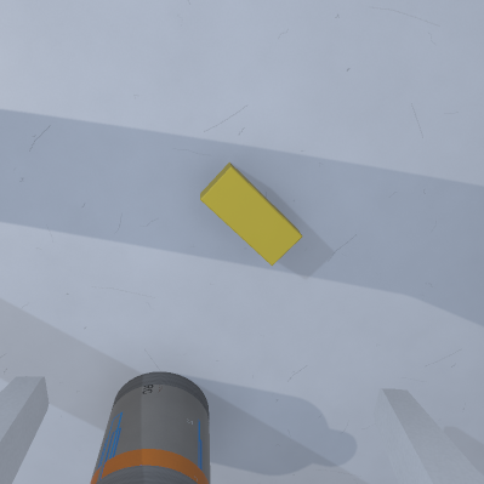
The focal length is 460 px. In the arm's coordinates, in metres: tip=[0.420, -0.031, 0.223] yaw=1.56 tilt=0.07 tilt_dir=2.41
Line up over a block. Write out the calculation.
Block: pixel (250, 214)
Going straight down, the gripper lands at: (207, 237)
Gap right in the picture: about 0.023 m
Gap up in the picture: about 0.019 m
Picture right, in the arm's axes = (cos(yaw), sin(yaw)) = (cos(1.56), sin(1.56)) = (0.011, 1.000)
Picture up, in the arm's axes = (-sin(yaw), cos(yaw)) = (-1.000, 0.011)
Move = gap right * picture right + gap up * picture up = 0.023 * (0.011, 1.000) + 0.019 * (-1.000, 0.011) = (-0.019, 0.023) m
Goal = tip + move = (0.420, -0.031) + (-0.019, 0.023) = (0.401, -0.008) m
Distance to move = sqrt((-0.019)^2 + 0.023^2) = 0.030 m
Already lined up (within 0.02 m)? 0.030 >= 0.02, so no
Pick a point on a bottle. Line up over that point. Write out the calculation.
Bottle: pixel (151, 483)
Going straight down, the gripper lands at: (207, 237)
Gap right in the picture: about -0.026 m
Gap up in the picture: about -0.095 m
Picture right, in the arm's axes = (cos(yaw), sin(yaw)) = (cos(1.56), sin(1.56)) = (0.011, 1.000)
Picture up, in the arm's axes = (-sin(yaw), cos(yaw)) = (-1.000, 0.011)
Move = gap right * picture right + gap up * picture up = -0.026 * (0.011, 1.000) + (-0.095) * (-1.000, 0.011) = (0.095, -0.027) m
Goal = tip + move = (0.420, -0.031) + (0.095, -0.027) = (0.515, -0.058) m
Distance to move = sqrt(0.095^2 + (-0.027)^2) = 0.099 m
Already lined up (within 0.02 m)? 0.099 >= 0.02, so no
